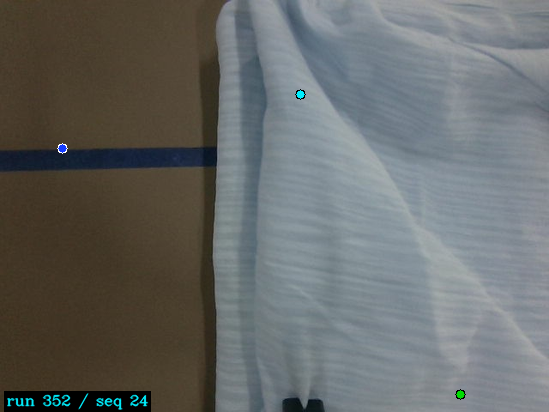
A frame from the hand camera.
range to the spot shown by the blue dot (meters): 0.188
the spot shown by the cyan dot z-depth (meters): 0.170
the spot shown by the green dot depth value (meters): 0.178
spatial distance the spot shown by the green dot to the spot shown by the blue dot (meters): 0.215
